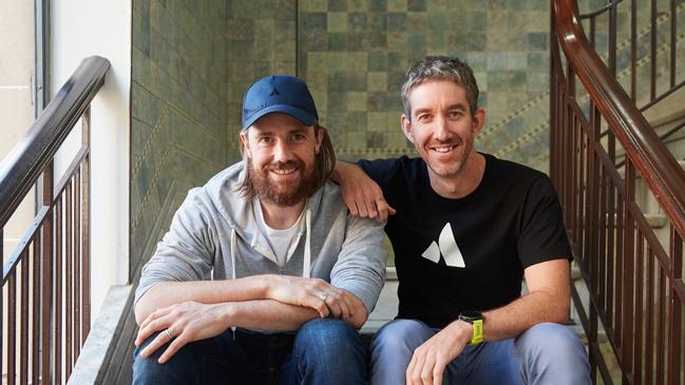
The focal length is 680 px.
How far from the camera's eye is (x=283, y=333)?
1783mm

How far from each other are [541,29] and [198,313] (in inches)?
151

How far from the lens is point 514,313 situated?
167 cm

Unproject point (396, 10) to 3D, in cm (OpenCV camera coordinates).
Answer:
(37, -126, 473)

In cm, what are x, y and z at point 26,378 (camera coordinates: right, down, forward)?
(-75, 44, 163)

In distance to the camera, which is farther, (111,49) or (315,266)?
(111,49)

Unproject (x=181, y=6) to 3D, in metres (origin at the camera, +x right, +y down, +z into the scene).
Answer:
(-0.73, -0.84, 3.09)

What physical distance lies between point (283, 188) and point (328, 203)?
154mm

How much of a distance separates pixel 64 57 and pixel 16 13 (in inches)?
9.7

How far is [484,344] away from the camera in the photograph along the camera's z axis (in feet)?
6.02

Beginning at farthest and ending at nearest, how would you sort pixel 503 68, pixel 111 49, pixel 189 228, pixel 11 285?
1. pixel 503 68
2. pixel 111 49
3. pixel 189 228
4. pixel 11 285

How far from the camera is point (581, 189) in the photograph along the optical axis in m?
2.28

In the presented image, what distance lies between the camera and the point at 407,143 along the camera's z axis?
4.82 metres

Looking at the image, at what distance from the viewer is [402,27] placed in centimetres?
473

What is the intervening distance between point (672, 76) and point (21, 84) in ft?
8.55

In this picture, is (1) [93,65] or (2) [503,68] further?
(2) [503,68]

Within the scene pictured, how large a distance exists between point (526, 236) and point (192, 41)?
2.19 metres

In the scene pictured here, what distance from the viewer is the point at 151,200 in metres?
2.47

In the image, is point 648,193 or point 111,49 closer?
point 111,49

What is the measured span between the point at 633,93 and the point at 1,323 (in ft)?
8.68

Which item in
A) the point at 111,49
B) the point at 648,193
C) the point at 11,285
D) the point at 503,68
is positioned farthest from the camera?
the point at 503,68

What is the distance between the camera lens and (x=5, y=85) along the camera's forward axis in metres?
2.29

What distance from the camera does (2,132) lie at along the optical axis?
234 centimetres
